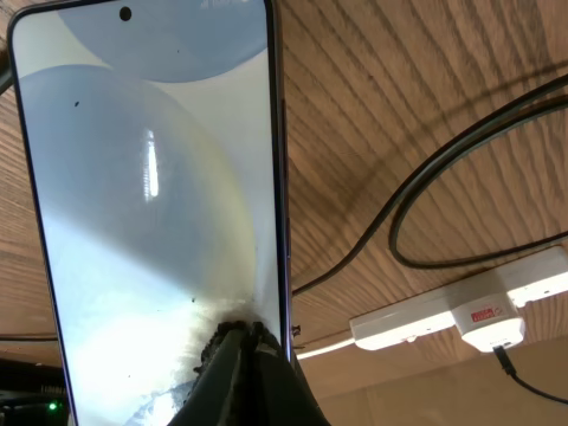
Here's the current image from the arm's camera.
Prompt: How far from the camera would you say pixel (174, 330) is? Give it in mm.
Response: 104 mm

Prompt: How far off is pixel (543, 116) from whoever took this picture? Give it in mm.
Response: 208 mm

Prompt: Give me the depth of pixel (130, 71). Give it in mm.
Response: 90 mm

Prompt: Depth to pixel (186, 266), please. Give it in mm.
Response: 100 mm

